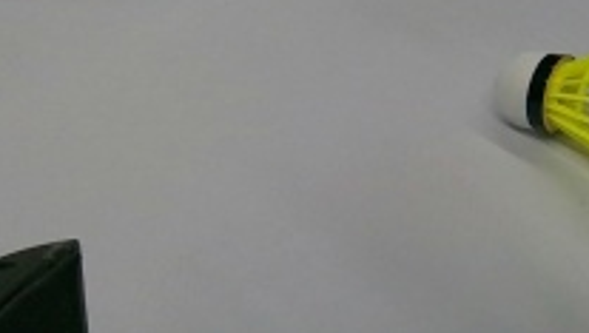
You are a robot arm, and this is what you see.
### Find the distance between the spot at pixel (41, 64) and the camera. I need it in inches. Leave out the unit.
11.4

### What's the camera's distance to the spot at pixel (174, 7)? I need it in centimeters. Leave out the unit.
30.8

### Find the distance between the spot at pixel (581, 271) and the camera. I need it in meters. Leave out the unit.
0.173

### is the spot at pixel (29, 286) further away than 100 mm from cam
no

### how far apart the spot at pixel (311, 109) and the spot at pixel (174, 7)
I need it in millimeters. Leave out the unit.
108

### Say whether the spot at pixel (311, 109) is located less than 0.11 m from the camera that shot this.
no

